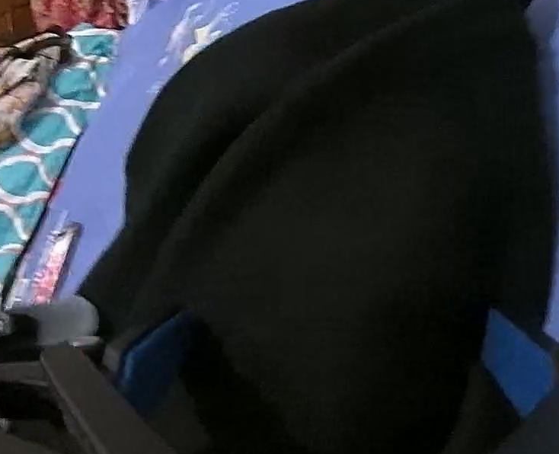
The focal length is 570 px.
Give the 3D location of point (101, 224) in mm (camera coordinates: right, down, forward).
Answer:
(-175, -1, 541)

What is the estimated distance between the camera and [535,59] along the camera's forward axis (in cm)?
15.3

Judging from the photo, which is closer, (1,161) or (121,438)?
(121,438)

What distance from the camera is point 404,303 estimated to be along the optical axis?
0.440ft

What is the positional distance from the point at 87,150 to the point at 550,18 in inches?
27.97

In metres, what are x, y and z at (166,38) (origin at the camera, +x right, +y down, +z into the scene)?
(-0.146, -0.234, 0.682)

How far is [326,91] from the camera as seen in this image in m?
0.153

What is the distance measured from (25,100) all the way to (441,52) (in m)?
0.884

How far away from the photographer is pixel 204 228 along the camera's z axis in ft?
0.522

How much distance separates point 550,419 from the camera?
2.63 inches

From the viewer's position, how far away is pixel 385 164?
0.148 m

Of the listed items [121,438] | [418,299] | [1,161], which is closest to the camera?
[121,438]

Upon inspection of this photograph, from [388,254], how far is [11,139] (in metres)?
0.902

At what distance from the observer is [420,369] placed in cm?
13.1

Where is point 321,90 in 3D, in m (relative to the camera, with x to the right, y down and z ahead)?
(0.011, -0.038, 0.153)

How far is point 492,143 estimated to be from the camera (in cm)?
14.7

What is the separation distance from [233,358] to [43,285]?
0.570 m

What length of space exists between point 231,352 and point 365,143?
0.066 metres

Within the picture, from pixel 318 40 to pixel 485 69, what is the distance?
0.051 meters

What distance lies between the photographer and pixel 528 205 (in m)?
0.146

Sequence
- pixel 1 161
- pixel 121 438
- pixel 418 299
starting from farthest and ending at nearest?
pixel 1 161
pixel 418 299
pixel 121 438

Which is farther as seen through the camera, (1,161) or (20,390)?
(1,161)

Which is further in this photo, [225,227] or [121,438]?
[225,227]
